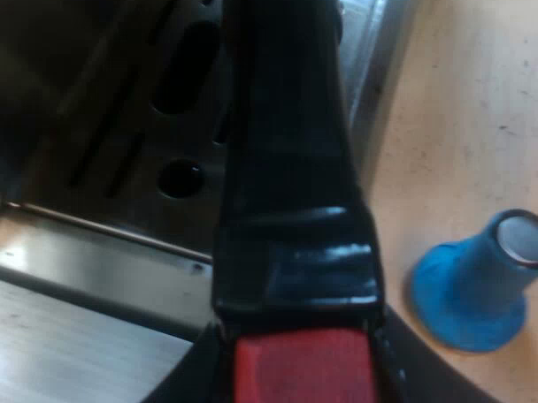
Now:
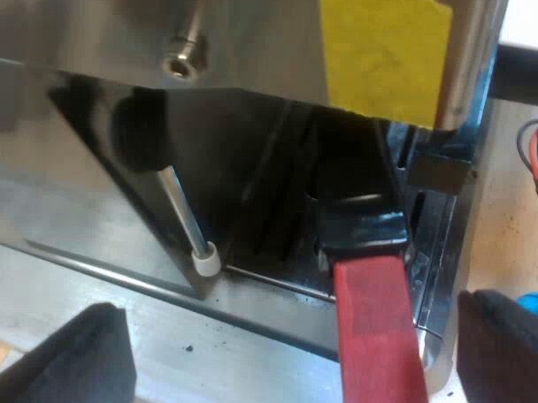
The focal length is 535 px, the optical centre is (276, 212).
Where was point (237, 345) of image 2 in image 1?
[33, 319]
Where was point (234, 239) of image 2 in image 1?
[42, 167]
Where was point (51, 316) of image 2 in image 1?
out of view
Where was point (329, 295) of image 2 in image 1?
[175, 244]
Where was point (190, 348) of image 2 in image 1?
out of view
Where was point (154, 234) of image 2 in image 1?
out of view
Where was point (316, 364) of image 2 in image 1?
[150, 343]
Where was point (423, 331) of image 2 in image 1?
hidden
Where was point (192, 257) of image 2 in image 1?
out of view
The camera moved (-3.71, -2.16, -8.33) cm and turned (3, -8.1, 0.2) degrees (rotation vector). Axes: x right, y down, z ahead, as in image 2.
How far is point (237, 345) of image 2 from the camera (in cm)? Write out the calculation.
Match in image 1: (33, 319)
Lens distortion: small
With the camera's turn undone = (33, 319) rotated by (-3, 8.1, -0.2) degrees = (117, 343)
Parallax in x = 117 - 237 = -120 px
Pixels from centre = 117 - 276 = -159 px
Depth = (focal length * move right - pixels from centre * move ahead) / parallax = (535 * (-3.71) - (-159) * (-8.33)) / (-120) = (-1984.85 - 1324.47) / (-120) = -3309.32 / (-120) = 27.6 cm
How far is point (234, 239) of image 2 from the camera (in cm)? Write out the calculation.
Match in image 1: (42, 167)
Lens distortion: small
With the camera's turn undone = (42, 167) rotated by (-3, 8.1, -0.2) degrees = (128, 197)
Parallax in x = 128 - 234 = -106 px
Pixels from centre = 128 - 276 = -148 px
Depth = (focal length * move right - pixels from centre * move ahead) / parallax = (535 * (-3.71) - (-148) * (-8.33)) / (-106) = (-1984.85 - 1232.84) / (-106) = -3217.69 / (-106) = 30.4 cm
